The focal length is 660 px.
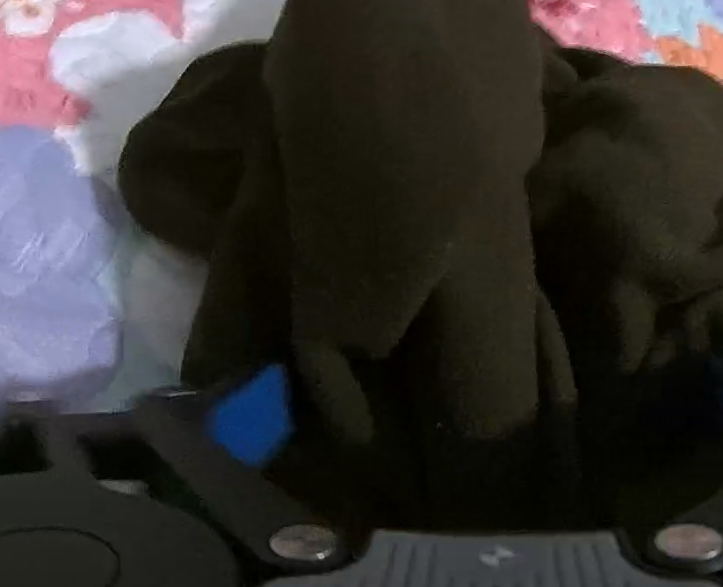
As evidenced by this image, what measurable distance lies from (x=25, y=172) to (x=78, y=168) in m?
0.019

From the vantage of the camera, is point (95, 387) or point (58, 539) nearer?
point (58, 539)

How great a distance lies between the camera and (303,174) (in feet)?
0.449

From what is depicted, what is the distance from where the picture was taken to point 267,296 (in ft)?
0.502

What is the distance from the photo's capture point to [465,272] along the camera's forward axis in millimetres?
128

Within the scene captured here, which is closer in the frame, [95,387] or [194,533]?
[194,533]

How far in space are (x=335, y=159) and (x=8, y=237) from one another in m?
0.117

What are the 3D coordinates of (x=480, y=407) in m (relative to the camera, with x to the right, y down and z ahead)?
(0.022, 0.022, 0.125)

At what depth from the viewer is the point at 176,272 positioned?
0.190 meters

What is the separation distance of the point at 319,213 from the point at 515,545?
8.5 cm

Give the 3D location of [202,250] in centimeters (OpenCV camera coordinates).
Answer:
(-4.6, -1.2, 18.8)

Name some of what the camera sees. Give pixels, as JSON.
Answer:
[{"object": "dark garment", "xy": [414, 149]}]

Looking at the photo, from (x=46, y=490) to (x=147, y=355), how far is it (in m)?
0.104

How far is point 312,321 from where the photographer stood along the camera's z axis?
5.26 inches

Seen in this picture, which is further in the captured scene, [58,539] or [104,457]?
[104,457]

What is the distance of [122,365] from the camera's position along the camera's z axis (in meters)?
0.172

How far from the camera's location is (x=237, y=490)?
0.258ft

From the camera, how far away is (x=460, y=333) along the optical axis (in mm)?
126
